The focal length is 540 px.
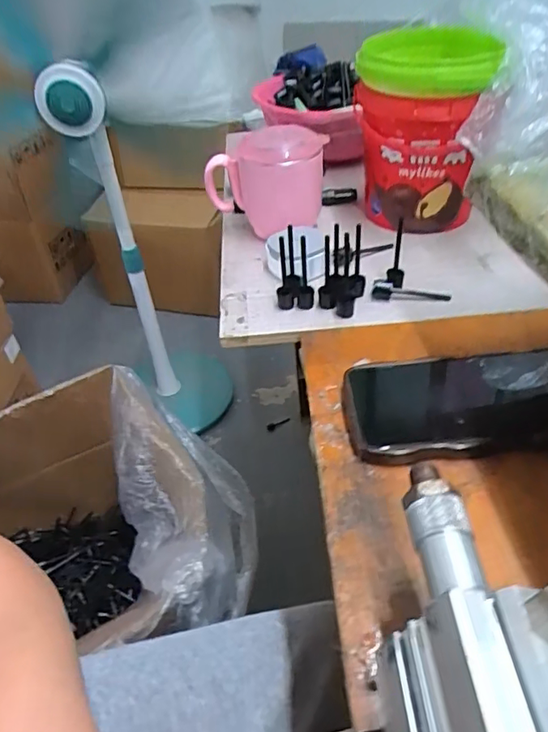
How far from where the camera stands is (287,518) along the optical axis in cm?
128.1

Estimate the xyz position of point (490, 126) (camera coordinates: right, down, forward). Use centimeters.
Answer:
(16.9, -18.7, 42.4)

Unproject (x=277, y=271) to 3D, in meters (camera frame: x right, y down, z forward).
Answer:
(0.003, -0.085, 0.490)

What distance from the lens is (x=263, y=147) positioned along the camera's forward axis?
489mm

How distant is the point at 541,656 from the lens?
153mm

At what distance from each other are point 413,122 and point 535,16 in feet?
0.39

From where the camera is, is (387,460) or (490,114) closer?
(387,460)

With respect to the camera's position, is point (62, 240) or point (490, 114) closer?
point (490, 114)

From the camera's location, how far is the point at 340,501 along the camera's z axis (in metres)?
0.31

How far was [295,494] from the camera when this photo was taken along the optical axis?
4.209ft

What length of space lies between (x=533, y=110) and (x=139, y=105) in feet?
4.34

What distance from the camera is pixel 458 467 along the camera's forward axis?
0.31m

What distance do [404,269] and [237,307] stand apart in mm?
145

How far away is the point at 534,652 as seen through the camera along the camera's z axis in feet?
0.50

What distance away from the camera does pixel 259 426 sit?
1324 millimetres

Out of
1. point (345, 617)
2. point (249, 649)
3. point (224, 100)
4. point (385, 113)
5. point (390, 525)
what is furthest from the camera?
point (224, 100)

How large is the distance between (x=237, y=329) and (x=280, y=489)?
35.79 inches

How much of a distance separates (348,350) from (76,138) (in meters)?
0.73

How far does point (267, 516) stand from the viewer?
1289 millimetres

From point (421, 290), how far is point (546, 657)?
1.110ft

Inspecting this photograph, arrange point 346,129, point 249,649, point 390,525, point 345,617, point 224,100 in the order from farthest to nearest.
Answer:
point 224,100 > point 346,129 > point 249,649 > point 390,525 > point 345,617

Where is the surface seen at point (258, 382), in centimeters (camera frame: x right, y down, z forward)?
(-4.3, 4.6, 148.7)

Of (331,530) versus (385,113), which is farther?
(385,113)
